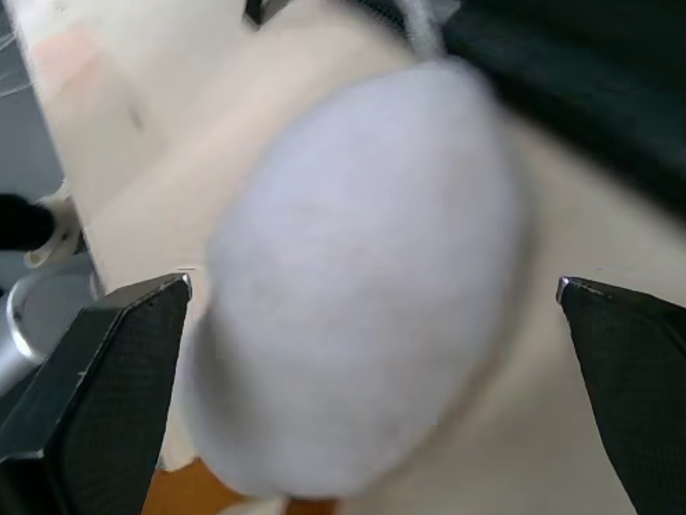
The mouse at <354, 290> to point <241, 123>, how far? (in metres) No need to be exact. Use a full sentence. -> Point <241, 123> lies at a distance from the mouse at <354, 290> of about 0.10 m.
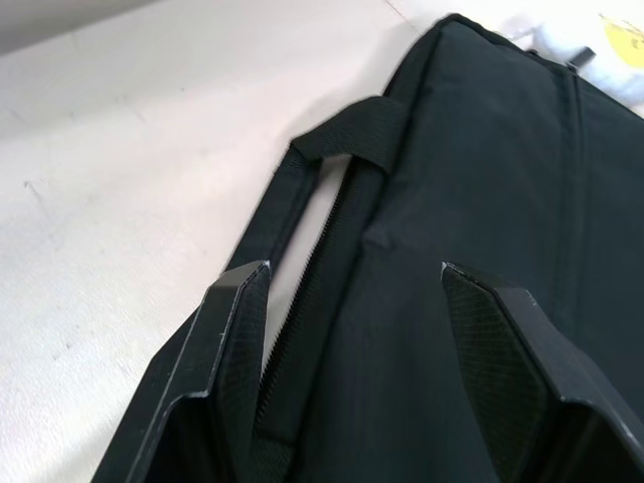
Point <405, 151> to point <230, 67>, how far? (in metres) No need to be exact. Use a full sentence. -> Point <230, 67> lies at a distance from point <405, 151> of about 0.09 m.
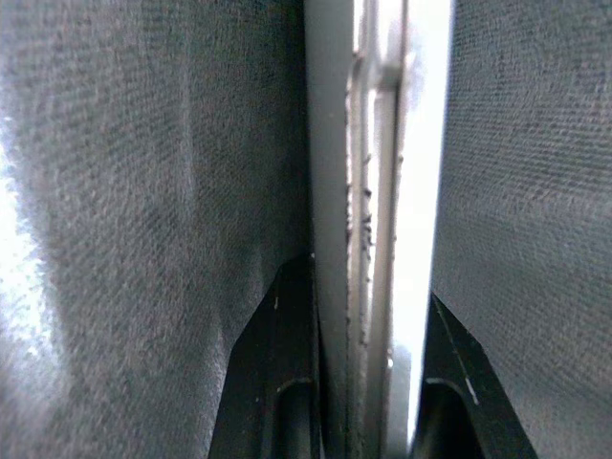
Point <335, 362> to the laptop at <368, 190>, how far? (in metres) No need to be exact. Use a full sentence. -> The laptop at <368, 190> lies at a distance from point <335, 362> of about 0.03 m.
